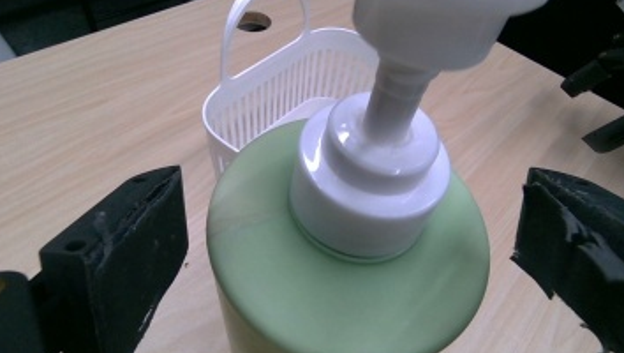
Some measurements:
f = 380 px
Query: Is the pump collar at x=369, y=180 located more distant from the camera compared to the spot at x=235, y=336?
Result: No.
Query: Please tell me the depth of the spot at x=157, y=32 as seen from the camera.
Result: 457 mm.
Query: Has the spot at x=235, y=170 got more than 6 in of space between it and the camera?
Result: No.
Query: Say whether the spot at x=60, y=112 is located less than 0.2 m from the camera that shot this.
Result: No.
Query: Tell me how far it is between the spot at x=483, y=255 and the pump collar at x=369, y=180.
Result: 42 mm.
